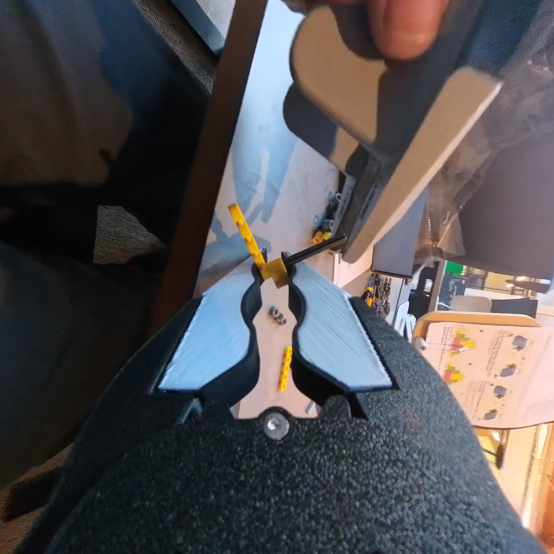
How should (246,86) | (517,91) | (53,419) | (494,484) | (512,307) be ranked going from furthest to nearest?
1. (512,307)
2. (517,91)
3. (53,419)
4. (246,86)
5. (494,484)

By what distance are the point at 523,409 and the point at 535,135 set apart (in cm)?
60.4

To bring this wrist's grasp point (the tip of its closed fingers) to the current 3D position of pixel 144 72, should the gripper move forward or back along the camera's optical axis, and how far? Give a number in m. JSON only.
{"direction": "forward", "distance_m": 0.033}

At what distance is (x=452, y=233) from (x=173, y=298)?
42.8 centimetres

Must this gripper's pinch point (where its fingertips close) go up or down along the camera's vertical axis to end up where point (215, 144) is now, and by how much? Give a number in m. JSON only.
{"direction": "up", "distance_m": 0.059}

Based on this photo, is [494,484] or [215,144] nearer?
[494,484]

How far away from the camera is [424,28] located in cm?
6.3

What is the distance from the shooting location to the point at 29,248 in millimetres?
196

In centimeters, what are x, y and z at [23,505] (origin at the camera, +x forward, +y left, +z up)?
(60.9, 66.3, -59.9)

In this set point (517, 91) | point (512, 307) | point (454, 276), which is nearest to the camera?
point (517, 91)

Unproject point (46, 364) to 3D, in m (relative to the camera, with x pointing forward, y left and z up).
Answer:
(0.162, 0.161, -0.061)

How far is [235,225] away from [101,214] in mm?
691

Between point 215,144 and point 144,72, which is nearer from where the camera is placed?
point 215,144

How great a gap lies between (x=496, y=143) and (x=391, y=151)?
0.371 meters

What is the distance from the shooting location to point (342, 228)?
0.383 ft

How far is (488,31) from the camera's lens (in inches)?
2.24

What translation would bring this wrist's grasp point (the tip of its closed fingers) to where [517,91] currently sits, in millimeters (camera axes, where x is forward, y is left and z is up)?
(110, -273, 196)

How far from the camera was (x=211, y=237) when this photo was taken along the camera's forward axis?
0.123 metres

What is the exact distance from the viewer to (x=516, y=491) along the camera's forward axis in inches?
164.10

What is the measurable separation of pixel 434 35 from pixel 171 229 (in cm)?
30.1

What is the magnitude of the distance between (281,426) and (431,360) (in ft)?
1.976

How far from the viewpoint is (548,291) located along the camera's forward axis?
24.4cm

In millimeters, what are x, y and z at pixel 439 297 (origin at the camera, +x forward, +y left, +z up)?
(1671, -1167, -146)

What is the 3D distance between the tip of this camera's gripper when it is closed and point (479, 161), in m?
0.357

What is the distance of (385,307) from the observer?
1.502 feet

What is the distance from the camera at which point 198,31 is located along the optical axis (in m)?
0.717

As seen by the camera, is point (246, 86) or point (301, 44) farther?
point (246, 86)
